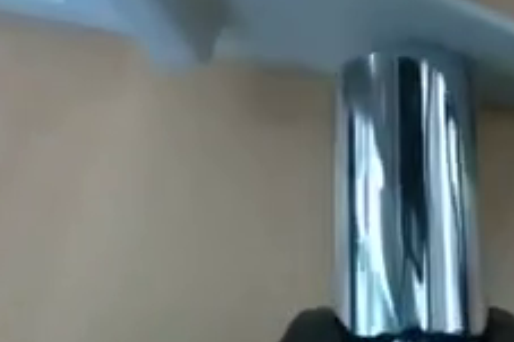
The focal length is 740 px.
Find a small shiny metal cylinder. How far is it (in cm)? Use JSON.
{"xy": [408, 263], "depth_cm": 9.4}
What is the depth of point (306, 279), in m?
0.105
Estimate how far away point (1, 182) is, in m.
0.112
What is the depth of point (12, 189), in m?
0.112
